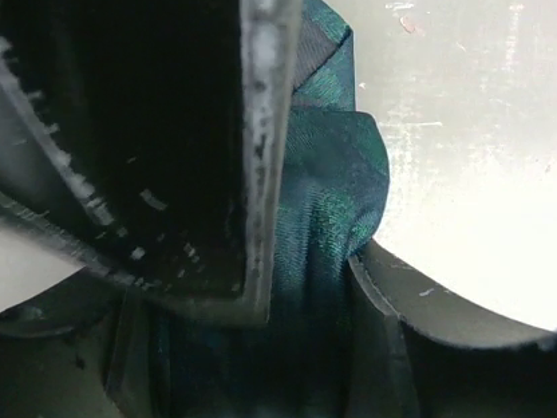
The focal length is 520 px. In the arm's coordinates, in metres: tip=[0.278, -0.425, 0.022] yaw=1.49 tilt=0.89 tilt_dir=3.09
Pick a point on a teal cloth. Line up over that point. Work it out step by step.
Teal cloth: at (279, 373)
Spot straight below the gripper: (253, 214)
Error right in the image ~ 0.007 m
Error up in the image ~ -0.029 m
Image right, in the arm's axes = (cos(yaw), sin(yaw)) = (cos(1.49), sin(1.49)) = (0.081, 0.997)
Image up, in the arm's axes = (-sin(yaw), cos(yaw)) = (-0.997, 0.081)
Move = error right * image right + error up * image up = 0.007 * (0.081, 0.997) + (-0.029) * (-0.997, 0.081) = (0.029, 0.005) m
Goal = tip + move = (0.278, -0.425) + (0.029, 0.005) = (0.307, -0.420) m
Distance to move = sqrt(0.029**2 + 0.005**2) = 0.029 m
Lined up already (within 0.02 m)? 0.029 >= 0.02, so no
